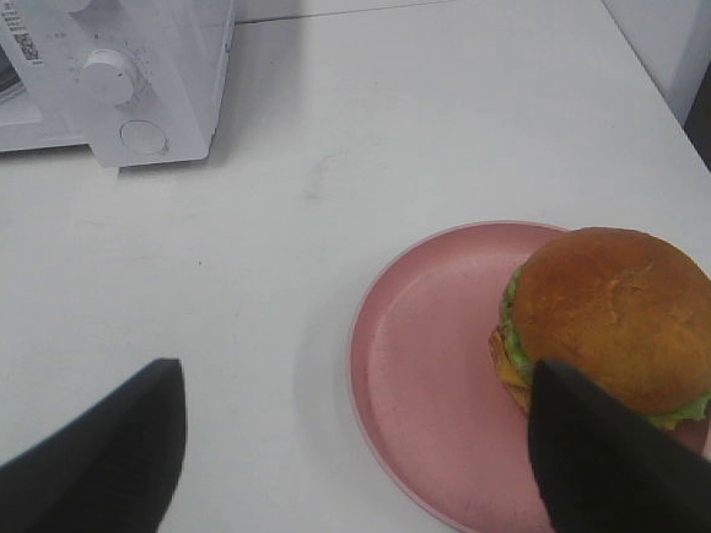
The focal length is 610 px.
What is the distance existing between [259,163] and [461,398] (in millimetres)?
275

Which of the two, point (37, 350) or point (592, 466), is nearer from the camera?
point (592, 466)

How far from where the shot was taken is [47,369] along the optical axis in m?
0.42

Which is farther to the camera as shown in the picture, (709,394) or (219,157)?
(219,157)

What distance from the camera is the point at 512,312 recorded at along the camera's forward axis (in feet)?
1.12

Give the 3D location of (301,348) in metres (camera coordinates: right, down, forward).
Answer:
(-0.036, 0.054, 0.412)

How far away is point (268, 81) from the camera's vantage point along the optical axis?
2.001 ft

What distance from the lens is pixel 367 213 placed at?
19.07 inches

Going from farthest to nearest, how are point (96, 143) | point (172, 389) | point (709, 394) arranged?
point (96, 143)
point (709, 394)
point (172, 389)

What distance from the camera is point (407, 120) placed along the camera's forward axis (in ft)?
1.81

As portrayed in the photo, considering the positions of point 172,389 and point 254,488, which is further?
point 254,488

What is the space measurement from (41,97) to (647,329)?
1.451 feet

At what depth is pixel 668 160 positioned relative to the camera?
0.49 m

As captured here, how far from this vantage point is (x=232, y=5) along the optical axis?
0.66 metres

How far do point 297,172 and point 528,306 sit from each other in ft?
0.86

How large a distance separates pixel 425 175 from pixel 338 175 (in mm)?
73

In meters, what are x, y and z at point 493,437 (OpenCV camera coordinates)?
(0.079, 0.098, 0.357)

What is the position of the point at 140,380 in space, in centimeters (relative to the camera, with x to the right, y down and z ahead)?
(-3.6, 1.9, 10.4)

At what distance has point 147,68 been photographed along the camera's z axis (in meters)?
0.45

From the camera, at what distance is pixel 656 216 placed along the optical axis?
456 mm

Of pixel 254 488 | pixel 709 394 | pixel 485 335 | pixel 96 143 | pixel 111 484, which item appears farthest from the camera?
pixel 96 143

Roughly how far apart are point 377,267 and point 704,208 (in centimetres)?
24.7

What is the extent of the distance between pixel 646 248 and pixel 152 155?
0.38 meters
